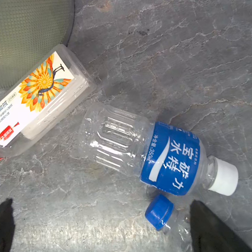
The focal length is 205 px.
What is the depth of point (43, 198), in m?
0.277
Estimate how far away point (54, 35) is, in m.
0.262
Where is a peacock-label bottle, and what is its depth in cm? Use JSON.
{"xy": [33, 107], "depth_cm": 22.6}
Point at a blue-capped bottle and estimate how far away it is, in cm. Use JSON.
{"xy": [159, 211], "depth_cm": 21.3}
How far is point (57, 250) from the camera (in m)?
0.265
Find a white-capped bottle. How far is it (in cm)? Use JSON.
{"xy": [156, 154], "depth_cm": 19.6}
